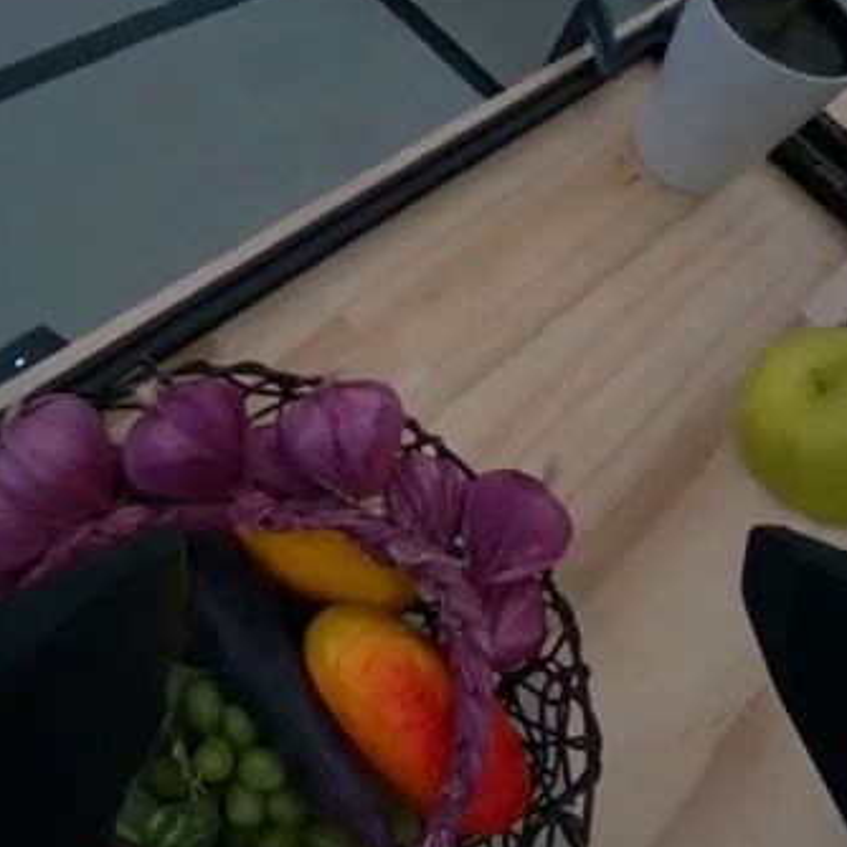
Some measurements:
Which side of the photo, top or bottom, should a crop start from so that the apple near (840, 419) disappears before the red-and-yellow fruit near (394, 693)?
top
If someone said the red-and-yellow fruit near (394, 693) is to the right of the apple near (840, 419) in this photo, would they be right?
no
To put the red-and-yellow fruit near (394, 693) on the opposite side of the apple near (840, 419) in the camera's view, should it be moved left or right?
right
